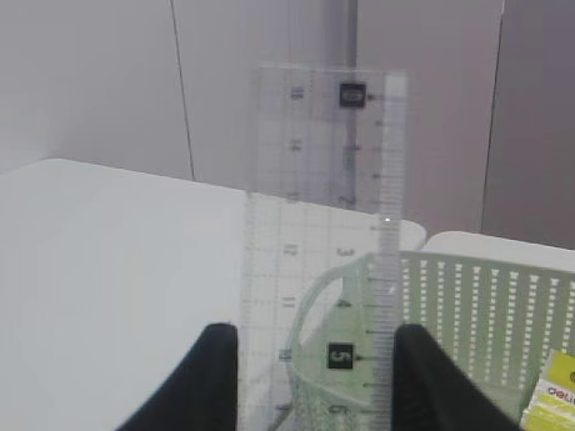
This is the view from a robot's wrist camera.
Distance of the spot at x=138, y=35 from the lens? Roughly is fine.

103 cm

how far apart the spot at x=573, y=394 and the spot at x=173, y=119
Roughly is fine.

90 cm

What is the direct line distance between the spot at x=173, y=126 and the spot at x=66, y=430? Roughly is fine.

81 cm

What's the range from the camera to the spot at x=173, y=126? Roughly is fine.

115 cm

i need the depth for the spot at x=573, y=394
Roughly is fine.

38 cm

